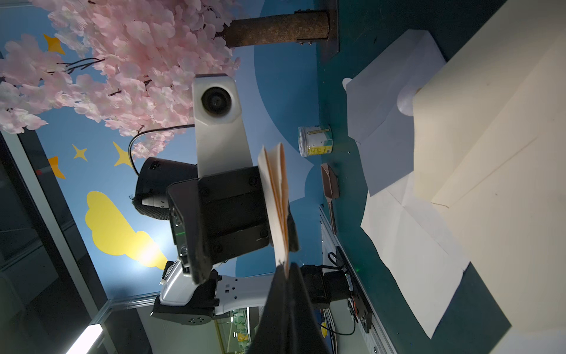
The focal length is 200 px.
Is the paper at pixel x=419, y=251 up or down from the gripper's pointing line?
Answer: Down.
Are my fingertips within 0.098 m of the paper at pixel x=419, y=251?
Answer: No.
